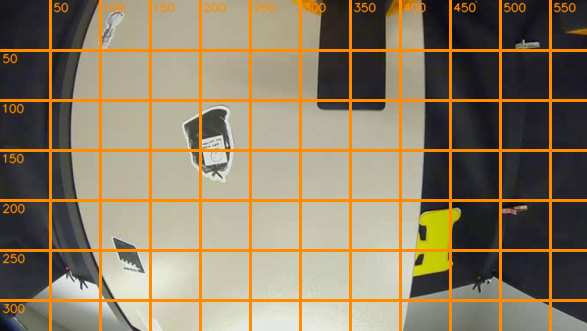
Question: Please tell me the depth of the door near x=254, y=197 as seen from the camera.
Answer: 180 millimetres.

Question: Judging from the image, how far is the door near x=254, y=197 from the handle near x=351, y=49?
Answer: 118 millimetres.

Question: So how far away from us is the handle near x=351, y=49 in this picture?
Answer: 118 millimetres.

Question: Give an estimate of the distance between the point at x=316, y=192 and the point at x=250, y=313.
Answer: 145 millimetres.

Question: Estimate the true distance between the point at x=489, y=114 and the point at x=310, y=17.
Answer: 941 millimetres.

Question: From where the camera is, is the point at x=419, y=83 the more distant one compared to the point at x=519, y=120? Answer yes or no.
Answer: No.

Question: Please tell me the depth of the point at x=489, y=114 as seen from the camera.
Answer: 788 millimetres.

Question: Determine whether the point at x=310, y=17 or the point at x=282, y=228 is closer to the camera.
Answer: The point at x=310, y=17.

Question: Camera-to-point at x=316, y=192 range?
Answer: 175 millimetres.

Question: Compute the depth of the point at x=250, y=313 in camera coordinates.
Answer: 212 millimetres.

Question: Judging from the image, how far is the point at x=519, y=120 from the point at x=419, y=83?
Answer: 937 millimetres.

